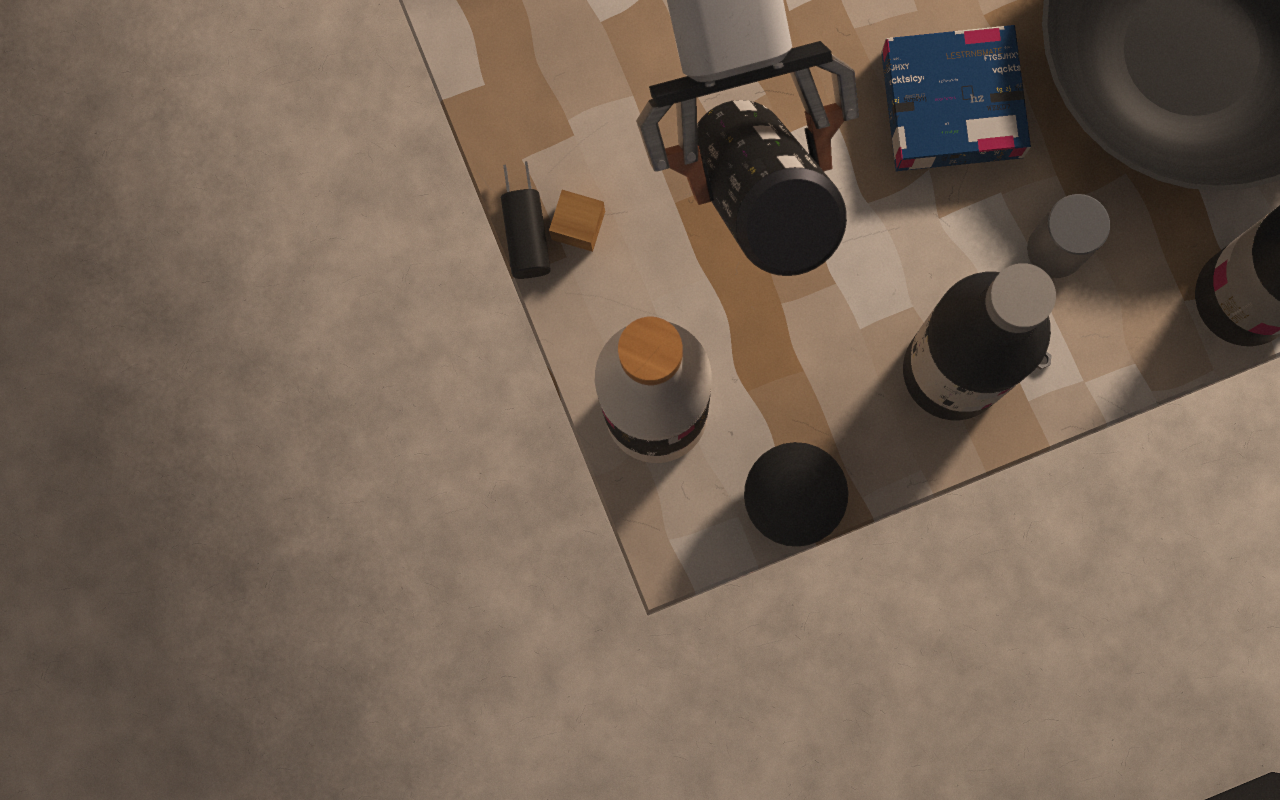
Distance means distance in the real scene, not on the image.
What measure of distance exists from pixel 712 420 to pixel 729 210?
0.233m

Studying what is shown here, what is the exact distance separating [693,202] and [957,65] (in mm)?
172

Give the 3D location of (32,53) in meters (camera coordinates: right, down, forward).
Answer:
(-0.642, -0.366, 2.061)

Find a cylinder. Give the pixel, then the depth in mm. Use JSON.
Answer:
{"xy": [1068, 235], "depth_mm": 1075}

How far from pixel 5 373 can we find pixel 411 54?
536 mm

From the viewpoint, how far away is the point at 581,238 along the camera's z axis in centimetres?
112.3

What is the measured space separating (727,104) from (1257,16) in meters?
0.358

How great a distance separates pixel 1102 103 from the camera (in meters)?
1.139

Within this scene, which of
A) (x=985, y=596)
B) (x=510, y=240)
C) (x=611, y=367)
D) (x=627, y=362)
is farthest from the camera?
(x=985, y=596)

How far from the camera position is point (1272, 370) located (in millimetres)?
1988

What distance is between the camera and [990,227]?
1144 mm

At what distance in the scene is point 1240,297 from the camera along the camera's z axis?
105.9 cm

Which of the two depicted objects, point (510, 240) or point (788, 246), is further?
point (510, 240)

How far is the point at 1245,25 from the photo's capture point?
3.783 ft

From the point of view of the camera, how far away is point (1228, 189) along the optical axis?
109.3cm

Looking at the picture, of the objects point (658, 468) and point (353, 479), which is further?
point (353, 479)

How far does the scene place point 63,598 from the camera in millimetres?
1983

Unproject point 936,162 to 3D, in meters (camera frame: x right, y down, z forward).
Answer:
(0.173, -0.139, 1.137)

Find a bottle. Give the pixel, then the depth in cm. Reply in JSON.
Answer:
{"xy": [980, 341], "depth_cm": 96.0}
